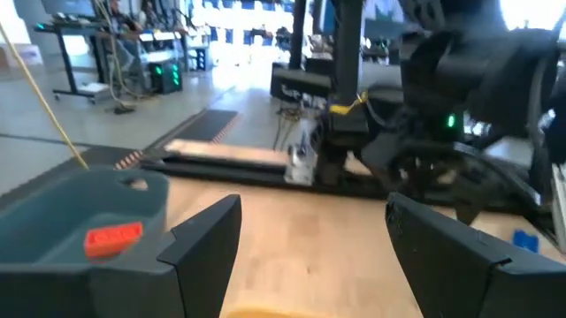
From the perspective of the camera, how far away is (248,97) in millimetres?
4419

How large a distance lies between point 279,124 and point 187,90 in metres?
1.98

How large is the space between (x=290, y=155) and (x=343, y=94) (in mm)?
195

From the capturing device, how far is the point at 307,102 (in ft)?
3.02

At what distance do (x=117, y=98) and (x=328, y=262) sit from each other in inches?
167.05

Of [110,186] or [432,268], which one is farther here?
[110,186]

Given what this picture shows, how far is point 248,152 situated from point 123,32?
12.882ft

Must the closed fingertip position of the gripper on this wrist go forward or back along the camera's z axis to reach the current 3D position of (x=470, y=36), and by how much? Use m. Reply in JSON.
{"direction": "forward", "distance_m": 0.124}

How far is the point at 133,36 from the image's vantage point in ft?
12.25

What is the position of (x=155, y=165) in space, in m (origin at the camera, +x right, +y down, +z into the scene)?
(-0.258, 0.007, 0.566)

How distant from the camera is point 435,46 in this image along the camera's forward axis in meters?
0.25

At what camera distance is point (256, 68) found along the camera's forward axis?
5.25 meters

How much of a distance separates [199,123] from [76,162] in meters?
1.30

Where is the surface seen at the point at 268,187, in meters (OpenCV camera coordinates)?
(-0.032, 0.050, 0.552)

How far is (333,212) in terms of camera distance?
496 millimetres

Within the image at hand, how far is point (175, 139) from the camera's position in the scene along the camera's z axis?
282.3 centimetres

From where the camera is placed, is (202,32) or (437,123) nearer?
(437,123)

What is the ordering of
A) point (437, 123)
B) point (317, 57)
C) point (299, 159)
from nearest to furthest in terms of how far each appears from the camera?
point (437, 123) → point (299, 159) → point (317, 57)

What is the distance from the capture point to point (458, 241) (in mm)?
67

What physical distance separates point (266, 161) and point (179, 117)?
3048mm

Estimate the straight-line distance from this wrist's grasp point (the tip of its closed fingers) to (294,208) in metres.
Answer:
0.40

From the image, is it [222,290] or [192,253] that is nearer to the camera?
[192,253]

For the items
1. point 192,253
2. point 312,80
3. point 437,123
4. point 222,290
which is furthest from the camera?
point 312,80

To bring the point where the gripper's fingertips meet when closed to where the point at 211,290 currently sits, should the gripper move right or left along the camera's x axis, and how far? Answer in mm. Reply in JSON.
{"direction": "left", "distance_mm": 31}

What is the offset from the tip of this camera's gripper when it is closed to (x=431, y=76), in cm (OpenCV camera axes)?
(11.9, -9.5, 14.3)

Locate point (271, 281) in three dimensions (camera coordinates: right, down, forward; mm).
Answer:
(-18, 148, 355)

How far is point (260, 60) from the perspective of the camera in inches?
204.35
